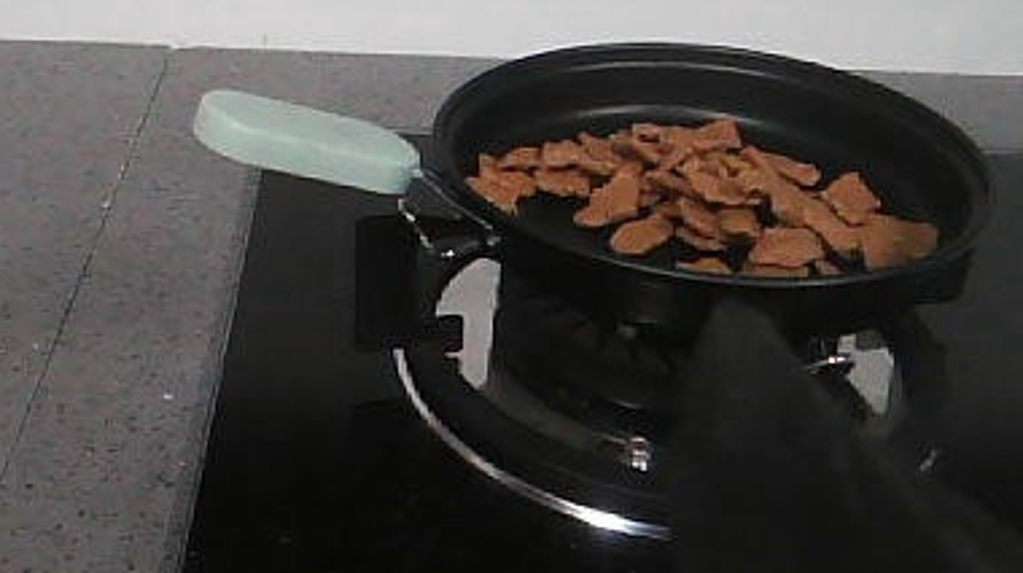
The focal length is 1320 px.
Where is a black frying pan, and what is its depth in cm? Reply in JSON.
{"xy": [827, 117], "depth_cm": 46.3}
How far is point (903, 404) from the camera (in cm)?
41.9
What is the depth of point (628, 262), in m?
0.343
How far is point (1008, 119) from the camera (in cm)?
64.2
